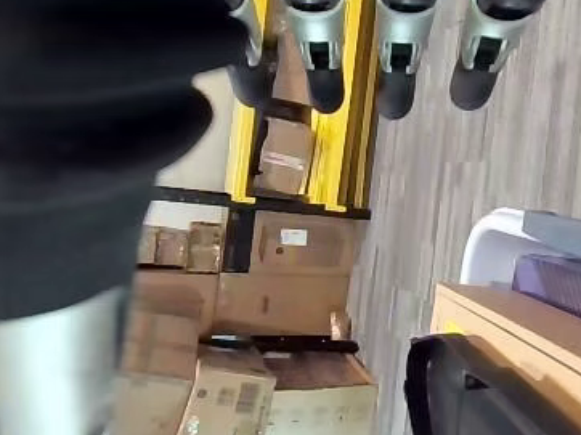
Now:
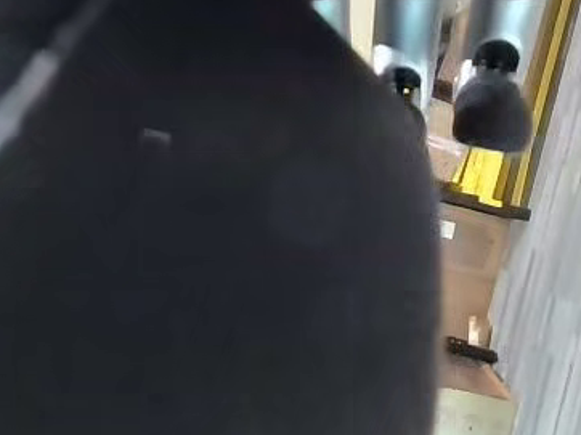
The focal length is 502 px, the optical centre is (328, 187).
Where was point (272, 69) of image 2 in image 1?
out of view
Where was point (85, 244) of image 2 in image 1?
out of view
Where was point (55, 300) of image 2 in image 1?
out of view
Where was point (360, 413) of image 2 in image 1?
out of view
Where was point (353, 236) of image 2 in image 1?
out of view
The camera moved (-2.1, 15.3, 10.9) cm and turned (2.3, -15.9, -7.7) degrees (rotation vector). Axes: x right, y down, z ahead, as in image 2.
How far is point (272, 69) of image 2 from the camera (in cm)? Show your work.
Same point in image 1: out of view, so can't triangulate
Depth ≈ 7.1 cm
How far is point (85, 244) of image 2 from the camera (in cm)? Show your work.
Same point in image 1: out of view, so can't triangulate
Depth ≈ 5.7 cm
